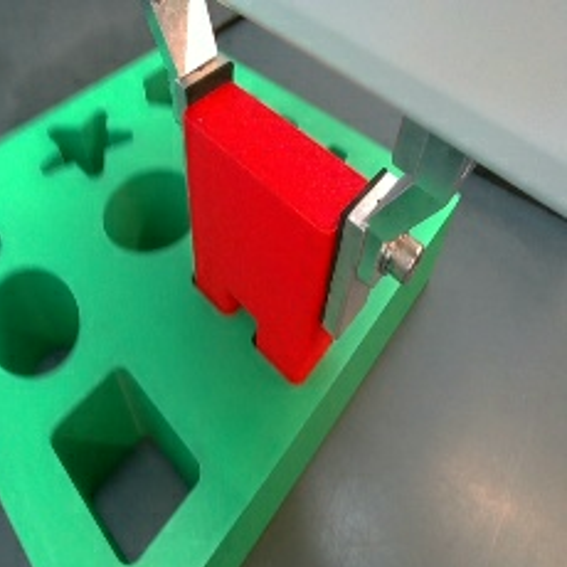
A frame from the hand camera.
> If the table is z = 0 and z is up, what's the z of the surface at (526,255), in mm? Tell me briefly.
It's 0mm up.
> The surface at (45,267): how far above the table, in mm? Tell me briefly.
It's 48mm up.
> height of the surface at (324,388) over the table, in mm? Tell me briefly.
Its height is 48mm.
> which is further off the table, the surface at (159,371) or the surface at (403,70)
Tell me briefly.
It's the surface at (403,70).
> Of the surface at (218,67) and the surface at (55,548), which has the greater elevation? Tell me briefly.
The surface at (218,67) is higher.
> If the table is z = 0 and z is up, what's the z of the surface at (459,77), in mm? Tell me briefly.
Its height is 148mm.
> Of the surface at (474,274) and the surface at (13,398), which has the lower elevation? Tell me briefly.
The surface at (474,274) is lower.
